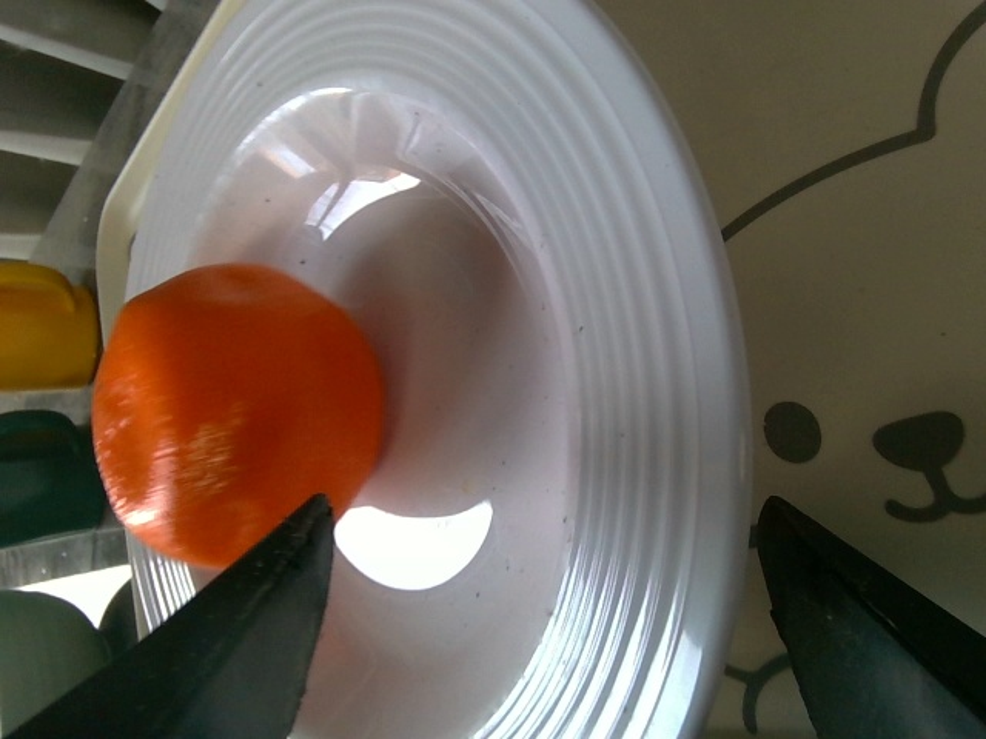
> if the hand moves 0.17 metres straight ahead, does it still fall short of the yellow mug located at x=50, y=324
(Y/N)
Y.
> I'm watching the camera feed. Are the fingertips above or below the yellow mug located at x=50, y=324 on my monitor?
In the photo, the fingertips are below the yellow mug located at x=50, y=324.
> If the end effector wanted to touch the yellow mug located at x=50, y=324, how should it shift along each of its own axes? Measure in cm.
Move the gripper 25.7 centimetres left, 7.5 centimetres down and 23.2 centimetres forward.
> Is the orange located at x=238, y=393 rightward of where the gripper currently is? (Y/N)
N.
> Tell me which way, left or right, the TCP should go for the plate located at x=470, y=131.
That's left.
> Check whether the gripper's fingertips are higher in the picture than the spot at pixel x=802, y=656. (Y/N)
Y.
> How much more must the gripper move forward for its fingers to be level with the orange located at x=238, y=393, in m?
Something like 0.033 metres.
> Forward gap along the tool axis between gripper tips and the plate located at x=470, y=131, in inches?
Close to 1.9 inches.
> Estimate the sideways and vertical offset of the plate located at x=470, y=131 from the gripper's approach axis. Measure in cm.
The alignment correction needed for the plate located at x=470, y=131 in the gripper frame is 1.2 centimetres left and 5.2 centimetres up.
